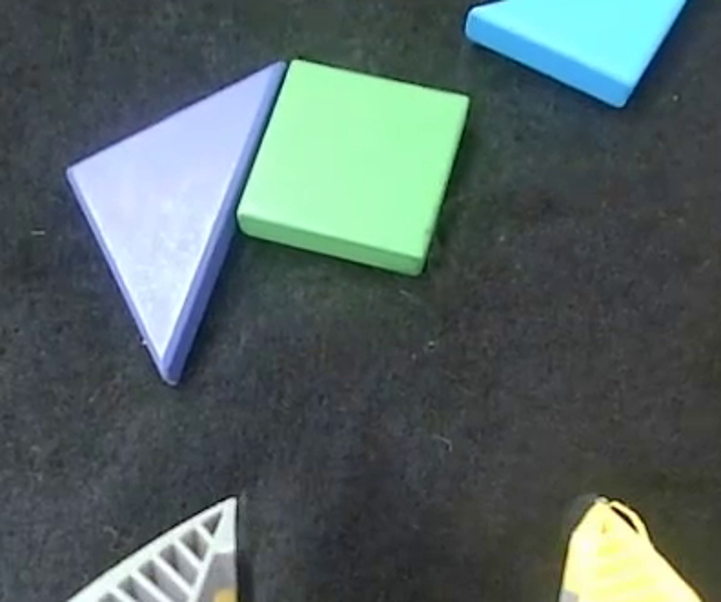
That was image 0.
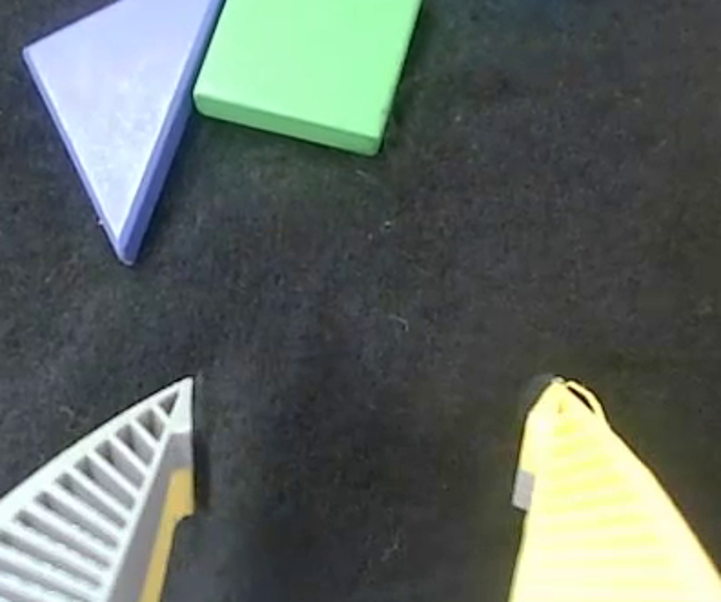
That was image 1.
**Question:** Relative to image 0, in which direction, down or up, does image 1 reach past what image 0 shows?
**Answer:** down

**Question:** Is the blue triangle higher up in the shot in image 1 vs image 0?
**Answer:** yes

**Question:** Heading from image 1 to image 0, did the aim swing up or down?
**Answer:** up

